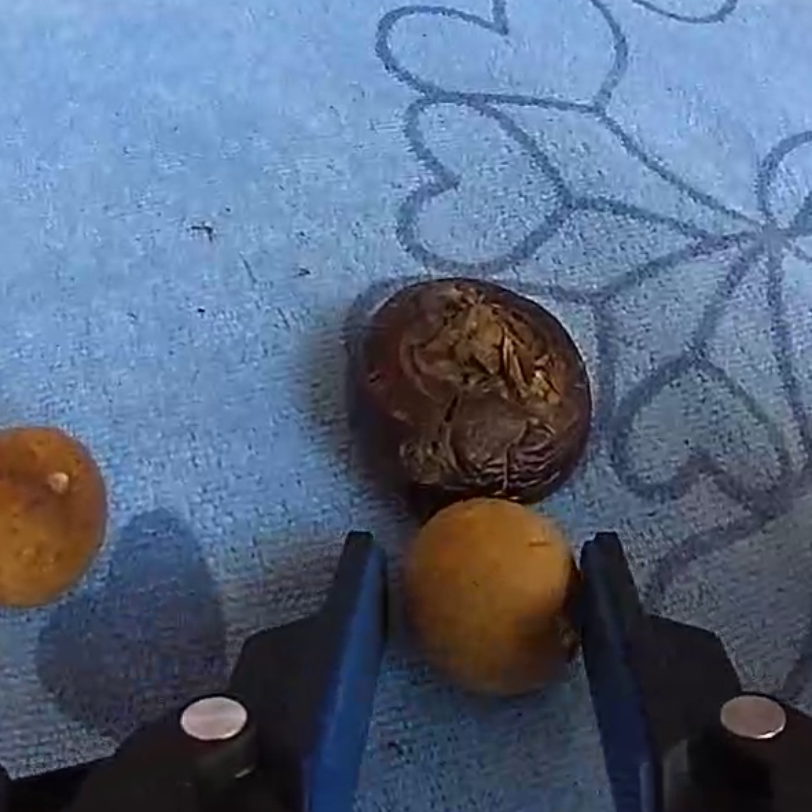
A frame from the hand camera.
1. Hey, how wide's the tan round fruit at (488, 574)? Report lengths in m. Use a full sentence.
The estimated width of the tan round fruit at (488, 574) is 0.023 meters.
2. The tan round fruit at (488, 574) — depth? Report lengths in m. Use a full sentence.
The distance between the lens and the tan round fruit at (488, 574) is 0.111 meters.
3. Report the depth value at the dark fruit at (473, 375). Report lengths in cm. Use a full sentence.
The distance from the camera to the dark fruit at (473, 375) is 12.8 centimeters.
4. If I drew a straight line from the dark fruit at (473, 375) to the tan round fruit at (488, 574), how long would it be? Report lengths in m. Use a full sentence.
The direct distance between the dark fruit at (473, 375) and the tan round fruit at (488, 574) works out to 0.032 meters.
